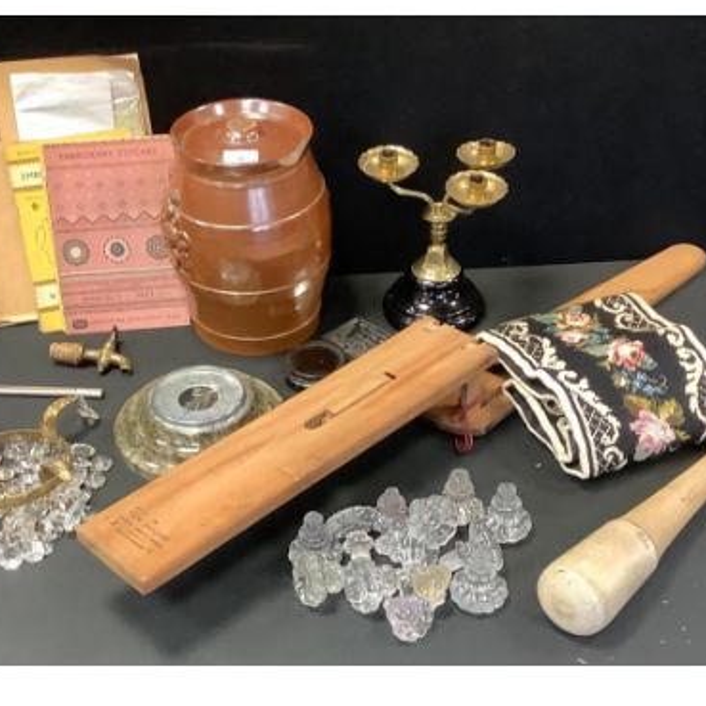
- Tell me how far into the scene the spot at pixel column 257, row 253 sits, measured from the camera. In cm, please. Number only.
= 189.5
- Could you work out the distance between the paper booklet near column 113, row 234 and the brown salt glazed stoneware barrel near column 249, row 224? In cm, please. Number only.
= 19.0
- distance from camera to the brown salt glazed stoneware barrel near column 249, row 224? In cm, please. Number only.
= 187.8
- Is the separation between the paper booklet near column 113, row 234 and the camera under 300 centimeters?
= yes
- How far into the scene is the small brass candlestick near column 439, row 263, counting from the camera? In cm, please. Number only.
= 198.9
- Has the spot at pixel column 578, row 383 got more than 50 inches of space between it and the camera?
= yes
